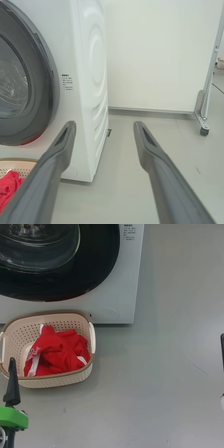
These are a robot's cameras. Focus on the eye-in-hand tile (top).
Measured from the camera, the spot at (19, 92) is 473 mm away.
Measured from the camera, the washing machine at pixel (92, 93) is 544 mm away.
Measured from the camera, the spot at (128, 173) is 647 mm away.
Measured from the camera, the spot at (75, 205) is 507 mm away.
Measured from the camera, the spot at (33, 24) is 346 mm away.
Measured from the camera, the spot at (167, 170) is 72 mm away.
